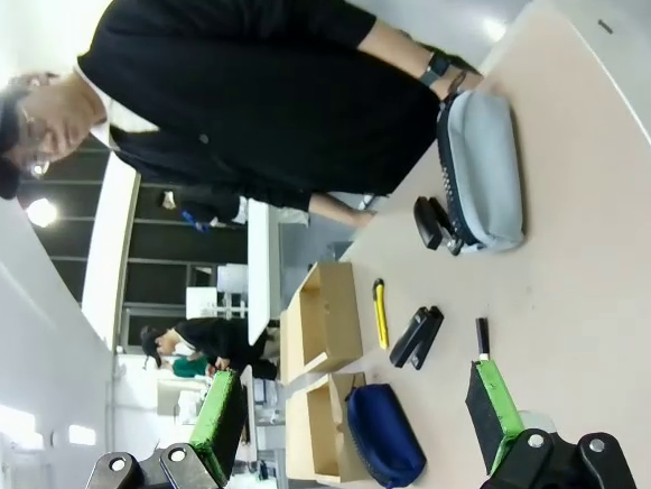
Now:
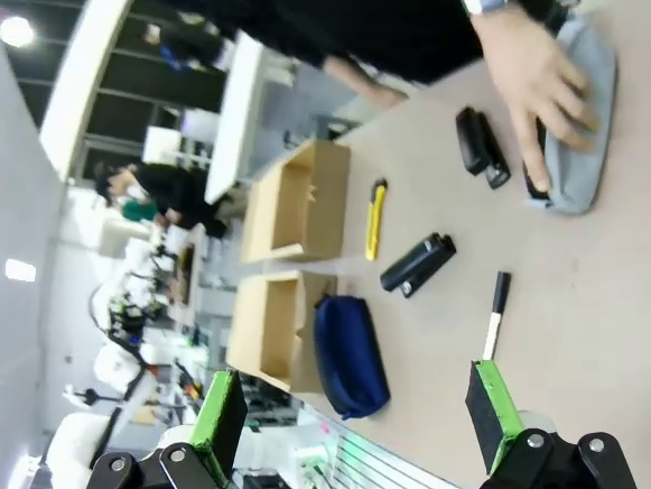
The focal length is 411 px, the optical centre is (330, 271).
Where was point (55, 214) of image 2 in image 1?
[108, 381]
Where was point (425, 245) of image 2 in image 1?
[415, 319]
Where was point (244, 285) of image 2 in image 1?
[289, 402]
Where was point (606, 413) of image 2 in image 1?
[588, 399]
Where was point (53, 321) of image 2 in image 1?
hidden
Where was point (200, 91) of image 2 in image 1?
[226, 247]
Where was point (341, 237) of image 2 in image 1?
[360, 338]
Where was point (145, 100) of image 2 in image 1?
[175, 263]
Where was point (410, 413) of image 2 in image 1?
[443, 467]
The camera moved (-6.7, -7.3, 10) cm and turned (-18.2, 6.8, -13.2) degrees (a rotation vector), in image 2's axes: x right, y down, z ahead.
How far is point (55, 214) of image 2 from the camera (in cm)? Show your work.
Match in image 1: (108, 381)
Lens distortion: too large to triangulate
Depth by eye ≈ 462.7 cm
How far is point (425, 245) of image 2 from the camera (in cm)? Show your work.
Match in image 1: (415, 319)
Lens distortion: small
Without the rotation = (415, 319) rotated by (18.2, -6.8, 13.2) degrees = (368, 201)
Shift in x = 368 - 425 = -57 px
Pixels from centre = 368 - 330 = 38 px
Depth = (focal length × move right - pixels from centre × move ahead) / shift = (411 × (-6.7) - 38 × 10) / (-57) = (-2753.7 - 380) / (-57) = -3133.7 / (-57) = 55.0 cm
